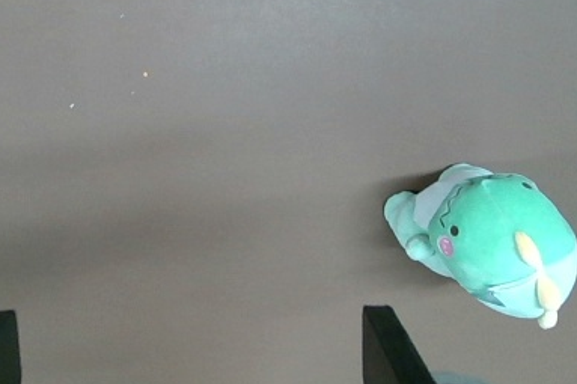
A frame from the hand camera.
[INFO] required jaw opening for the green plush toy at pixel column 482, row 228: 98 millimeters
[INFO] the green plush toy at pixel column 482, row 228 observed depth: 434 millimeters
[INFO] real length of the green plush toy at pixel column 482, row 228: 147 millimeters
